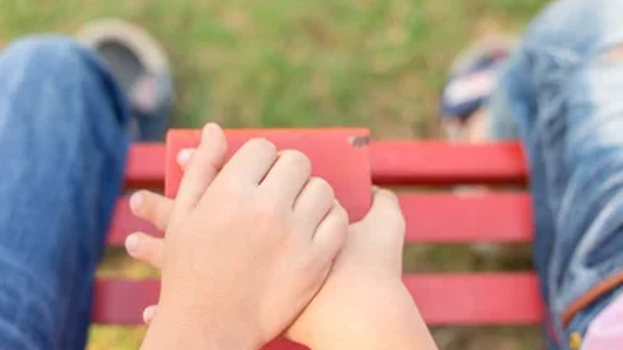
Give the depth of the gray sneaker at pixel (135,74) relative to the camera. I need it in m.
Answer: 1.26 m
